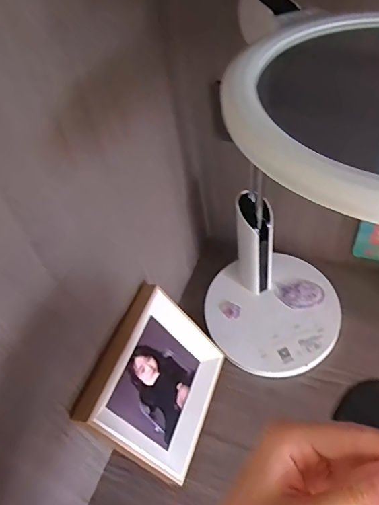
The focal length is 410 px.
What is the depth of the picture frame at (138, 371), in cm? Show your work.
Endpoints: (193, 320), (118, 452)
Real span ≈ 19.7 cm
Span in the image = √((193 - 118)² + (452 - 320)²) = 152 px
Distance = focal length · real span / span in the image = 410 · 19.7 / 152 = 53.1 cm
